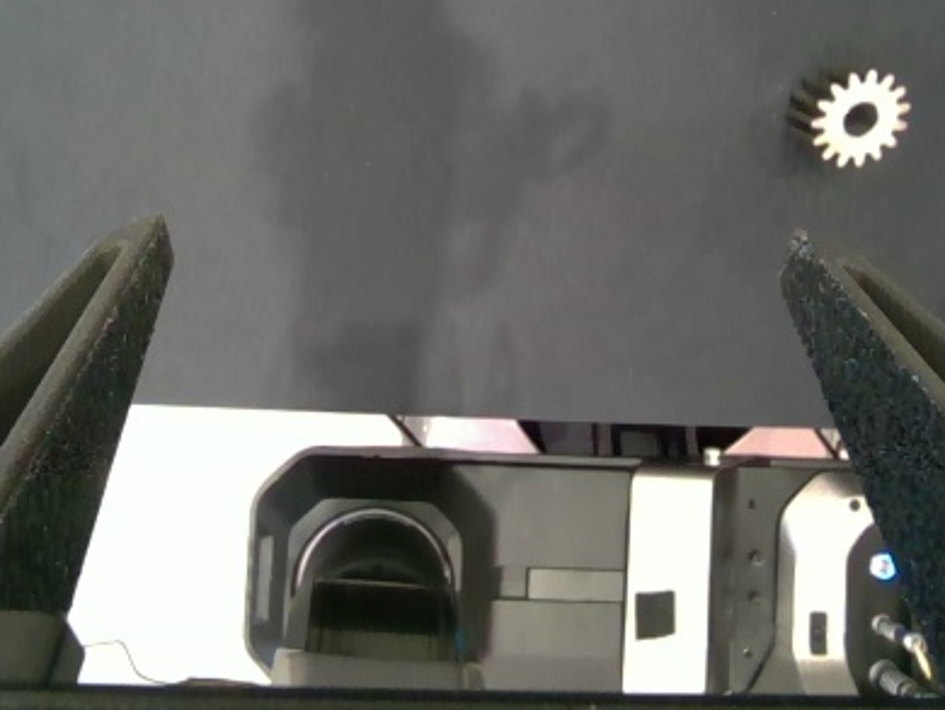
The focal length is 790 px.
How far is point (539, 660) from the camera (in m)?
0.487
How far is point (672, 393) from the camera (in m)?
0.419
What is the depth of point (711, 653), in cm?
50.1
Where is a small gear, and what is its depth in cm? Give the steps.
Position in the image: (851, 107)
Edge pixels: (850, 73), (850, 163)
Span in pixels = 163 − 73 = 90 px
Actual span ≈ 3.9 cm
Depth = focal length × actual span ÷ span in pixels = 790 × 3.9 ÷ 90 = 34.2 cm
